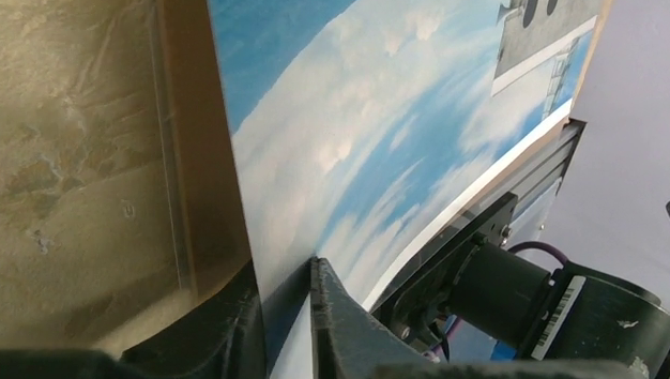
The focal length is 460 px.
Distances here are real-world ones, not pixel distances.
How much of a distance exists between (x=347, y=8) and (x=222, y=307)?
0.096 metres

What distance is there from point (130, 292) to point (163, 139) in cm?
4.6

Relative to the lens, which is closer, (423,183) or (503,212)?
(423,183)

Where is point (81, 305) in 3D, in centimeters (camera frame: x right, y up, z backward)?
(-6.6, -3.0, -11.7)

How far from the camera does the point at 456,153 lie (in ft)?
0.883

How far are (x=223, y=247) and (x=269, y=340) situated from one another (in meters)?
0.033

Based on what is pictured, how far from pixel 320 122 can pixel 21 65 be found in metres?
0.081

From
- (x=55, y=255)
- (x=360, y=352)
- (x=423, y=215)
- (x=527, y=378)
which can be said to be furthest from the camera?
(x=423, y=215)

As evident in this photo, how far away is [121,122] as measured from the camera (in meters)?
0.106

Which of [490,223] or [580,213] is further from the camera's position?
[580,213]

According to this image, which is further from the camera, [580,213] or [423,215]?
[580,213]

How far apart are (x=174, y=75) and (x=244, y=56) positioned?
0.059 feet

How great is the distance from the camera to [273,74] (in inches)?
4.78

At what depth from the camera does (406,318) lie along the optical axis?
1.048 ft

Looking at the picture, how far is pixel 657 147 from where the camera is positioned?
514 mm

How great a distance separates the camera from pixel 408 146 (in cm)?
21.0

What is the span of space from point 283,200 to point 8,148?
0.070 metres

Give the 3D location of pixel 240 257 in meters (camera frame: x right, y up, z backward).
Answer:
(-0.033, -0.024, -0.159)

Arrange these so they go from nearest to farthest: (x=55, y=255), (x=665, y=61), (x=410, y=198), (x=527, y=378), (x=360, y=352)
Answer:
(x=527, y=378), (x=360, y=352), (x=55, y=255), (x=410, y=198), (x=665, y=61)

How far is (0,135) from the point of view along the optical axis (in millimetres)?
87

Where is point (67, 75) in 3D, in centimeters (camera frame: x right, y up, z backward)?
(-5.5, 2.4, -9.2)

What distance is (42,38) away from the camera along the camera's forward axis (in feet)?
0.283

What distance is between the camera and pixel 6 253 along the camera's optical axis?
0.097 meters
